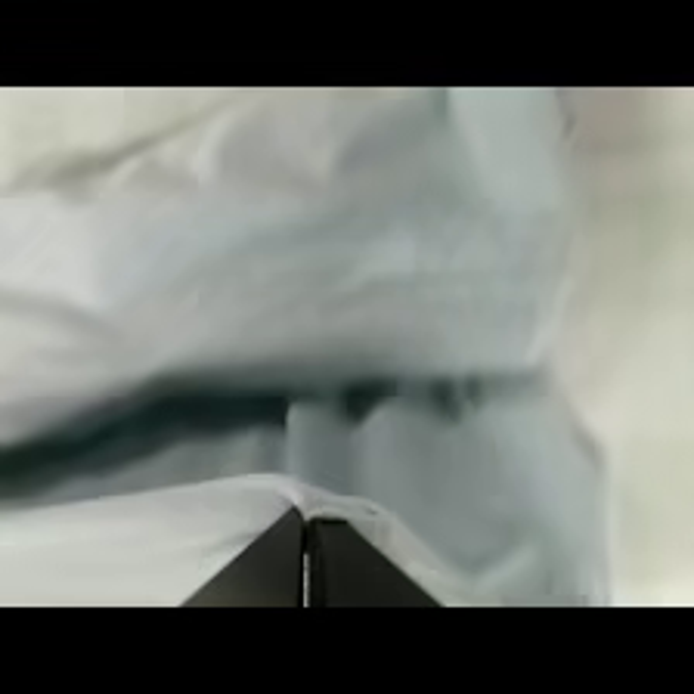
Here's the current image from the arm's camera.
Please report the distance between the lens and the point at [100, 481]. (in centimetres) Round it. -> Around 36 centimetres.
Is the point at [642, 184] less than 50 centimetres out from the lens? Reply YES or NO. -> YES.
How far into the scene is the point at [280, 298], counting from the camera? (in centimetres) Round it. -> Around 31 centimetres.
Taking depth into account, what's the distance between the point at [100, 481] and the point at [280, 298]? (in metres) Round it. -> Around 0.13 metres.
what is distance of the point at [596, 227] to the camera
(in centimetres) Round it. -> Around 25 centimetres.
